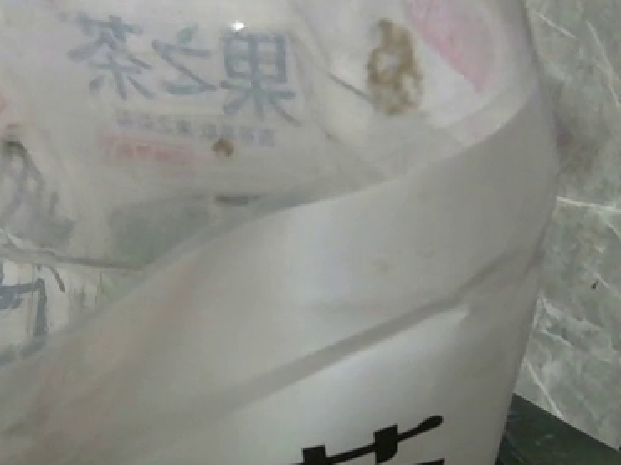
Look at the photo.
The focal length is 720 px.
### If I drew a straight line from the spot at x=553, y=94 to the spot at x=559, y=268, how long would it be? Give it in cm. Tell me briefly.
Straight-line distance, the spot at x=553, y=94 to the spot at x=559, y=268: 11.6cm.

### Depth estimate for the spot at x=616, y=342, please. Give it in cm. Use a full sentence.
The spot at x=616, y=342 sits 41.3cm from the camera.

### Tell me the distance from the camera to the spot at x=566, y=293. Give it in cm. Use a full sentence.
The range from the camera to the spot at x=566, y=293 is 42.7cm.

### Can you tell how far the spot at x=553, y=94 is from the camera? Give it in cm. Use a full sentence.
The picture puts the spot at x=553, y=94 at a depth of 46.9cm.

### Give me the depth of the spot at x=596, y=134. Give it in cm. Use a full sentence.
Looking through the camera, the spot at x=596, y=134 is about 45.5cm away.

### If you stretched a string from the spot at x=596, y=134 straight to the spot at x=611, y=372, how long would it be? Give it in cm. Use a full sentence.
The distance separating the spot at x=596, y=134 and the spot at x=611, y=372 is roughly 14.7cm.

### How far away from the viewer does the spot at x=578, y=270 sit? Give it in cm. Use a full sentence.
Looking through the camera, the spot at x=578, y=270 is about 43.0cm away.

